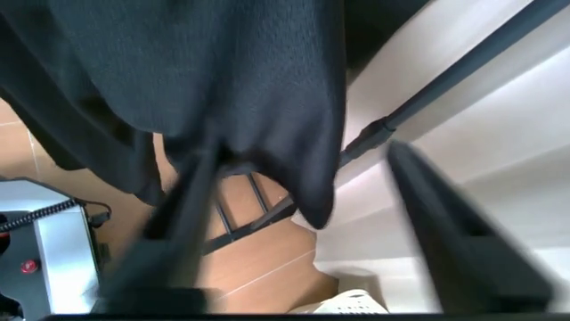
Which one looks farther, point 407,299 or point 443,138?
point 407,299

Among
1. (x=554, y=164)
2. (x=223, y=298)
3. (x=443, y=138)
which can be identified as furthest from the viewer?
(x=223, y=298)

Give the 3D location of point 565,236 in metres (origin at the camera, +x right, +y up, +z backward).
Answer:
(0.384, -0.101, -0.384)

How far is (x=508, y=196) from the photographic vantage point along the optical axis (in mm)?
478

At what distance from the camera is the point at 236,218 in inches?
42.79

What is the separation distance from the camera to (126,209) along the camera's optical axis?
0.958m

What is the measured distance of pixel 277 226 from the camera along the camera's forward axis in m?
1.129

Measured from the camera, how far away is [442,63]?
1.674ft

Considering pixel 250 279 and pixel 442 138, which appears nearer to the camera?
pixel 442 138

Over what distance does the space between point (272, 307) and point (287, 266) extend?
15.1 cm

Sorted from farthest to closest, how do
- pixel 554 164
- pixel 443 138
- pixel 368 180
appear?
1. pixel 368 180
2. pixel 443 138
3. pixel 554 164

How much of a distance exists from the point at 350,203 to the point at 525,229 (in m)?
0.486

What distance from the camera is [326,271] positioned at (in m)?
1.080

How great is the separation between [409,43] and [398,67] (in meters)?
0.052

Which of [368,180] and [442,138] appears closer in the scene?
[442,138]

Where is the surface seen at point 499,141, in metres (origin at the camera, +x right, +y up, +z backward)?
(0.368, 0.036, -0.483)

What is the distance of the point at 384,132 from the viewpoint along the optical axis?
0.404 m

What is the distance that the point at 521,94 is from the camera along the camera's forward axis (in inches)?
16.42

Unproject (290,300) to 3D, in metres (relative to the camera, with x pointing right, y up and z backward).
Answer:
(0.025, -0.507, -1.041)

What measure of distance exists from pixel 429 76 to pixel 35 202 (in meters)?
0.948

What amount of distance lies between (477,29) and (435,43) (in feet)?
0.232

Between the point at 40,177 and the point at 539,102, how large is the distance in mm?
1253

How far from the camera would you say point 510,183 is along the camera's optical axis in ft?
1.579
